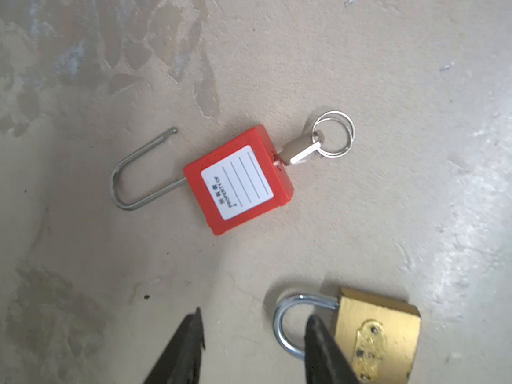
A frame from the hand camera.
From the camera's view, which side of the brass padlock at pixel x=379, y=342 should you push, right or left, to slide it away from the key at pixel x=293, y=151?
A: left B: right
A

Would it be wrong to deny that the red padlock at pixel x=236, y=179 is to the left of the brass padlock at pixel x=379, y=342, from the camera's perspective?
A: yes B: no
A

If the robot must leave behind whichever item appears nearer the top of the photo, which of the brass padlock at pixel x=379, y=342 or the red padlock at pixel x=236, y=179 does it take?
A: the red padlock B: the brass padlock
B

